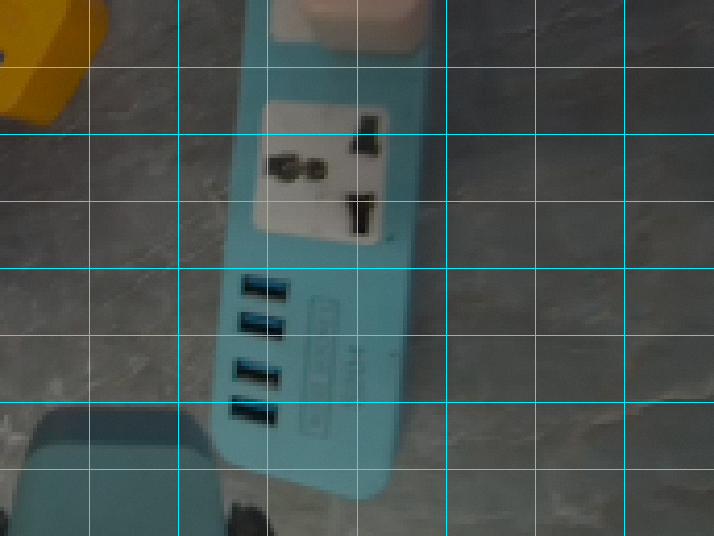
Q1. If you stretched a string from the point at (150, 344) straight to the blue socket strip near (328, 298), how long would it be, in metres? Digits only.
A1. 0.073

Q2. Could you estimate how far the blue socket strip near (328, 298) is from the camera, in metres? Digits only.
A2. 0.206

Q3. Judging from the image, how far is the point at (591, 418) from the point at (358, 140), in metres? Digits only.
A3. 0.092

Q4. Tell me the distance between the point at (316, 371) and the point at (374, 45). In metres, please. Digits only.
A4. 0.082

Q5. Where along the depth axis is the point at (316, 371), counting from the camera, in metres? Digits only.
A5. 0.208

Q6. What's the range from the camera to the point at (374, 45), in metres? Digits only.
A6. 0.177

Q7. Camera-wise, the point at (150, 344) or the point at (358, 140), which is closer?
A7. point at (358, 140)

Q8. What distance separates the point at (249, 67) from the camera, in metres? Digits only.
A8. 0.204

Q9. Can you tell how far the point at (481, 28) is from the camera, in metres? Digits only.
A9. 0.227

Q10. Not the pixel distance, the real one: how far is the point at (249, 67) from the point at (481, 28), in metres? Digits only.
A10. 0.068

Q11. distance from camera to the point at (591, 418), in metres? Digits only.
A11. 0.233

